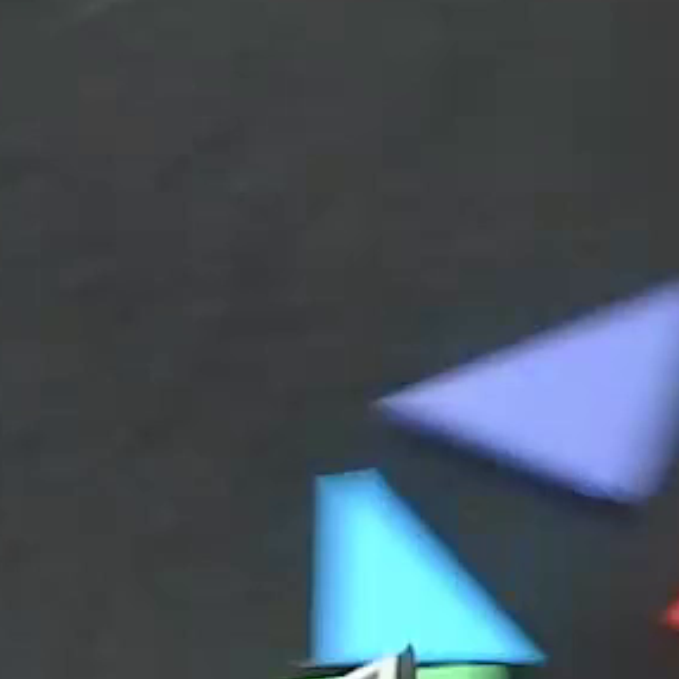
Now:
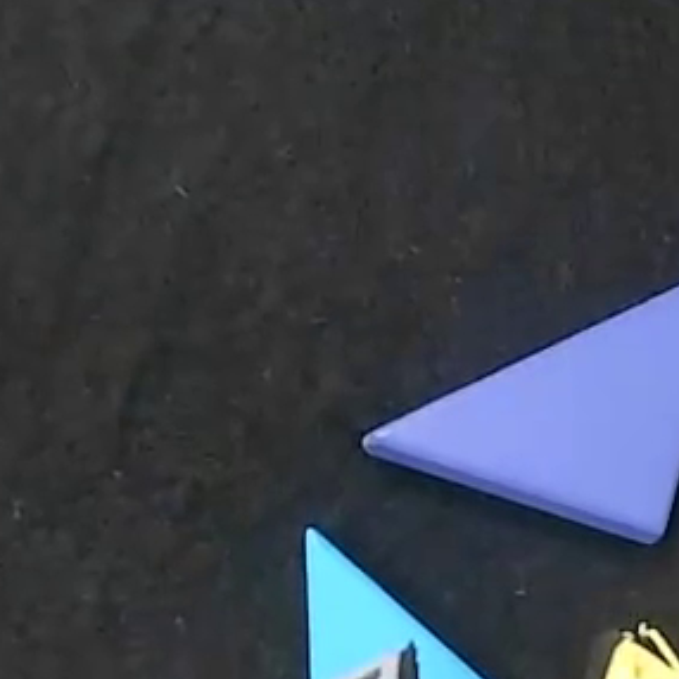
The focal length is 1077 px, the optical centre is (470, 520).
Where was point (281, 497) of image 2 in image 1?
[311, 447]
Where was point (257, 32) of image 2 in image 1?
[319, 62]
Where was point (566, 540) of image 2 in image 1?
[558, 499]
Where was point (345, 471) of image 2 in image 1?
[363, 429]
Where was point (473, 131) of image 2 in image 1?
[497, 155]
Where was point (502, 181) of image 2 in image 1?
[519, 198]
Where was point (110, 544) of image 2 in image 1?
[174, 479]
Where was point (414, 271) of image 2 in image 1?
[441, 268]
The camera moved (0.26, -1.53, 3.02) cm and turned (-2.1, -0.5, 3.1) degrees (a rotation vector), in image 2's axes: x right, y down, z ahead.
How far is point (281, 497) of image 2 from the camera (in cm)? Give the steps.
In image 1: (311, 447)
Lens distortion: small
Corrected for the turn = (311, 447) rotated by (2.1, 0.5, -3.1) degrees = (315, 416)
Shift in y = 416 - 497 = -81 px
Pixels from centre = 416 - 520 = -104 px
Depth = (focal length * move down - pixels from centre * move ahead) / shift = (1077 * (-1.53) - (-104) * 3.02) / (-81) = (-1647.81 - (-314.08)) / (-81) = -1333.73 / (-81) = 16.5 cm
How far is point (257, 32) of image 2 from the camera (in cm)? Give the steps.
In image 1: (319, 62)
Lens distortion: small
Corrected for the turn = (319, 62) rotated by (2.1, 0.5, -3.1) degrees = (300, 24)
Shift in x = 300 - 257 = 43 px
Pixels from centre = 300 - 470 = -170 px
Depth = (focal length * move right - pixels from centre * move ahead) / shift = (1077 * 0.26 - (-170) * 3.02) / 43 = (280.02 - (-513.4)) / 43 = 793.42 / 43 = 18.5 cm
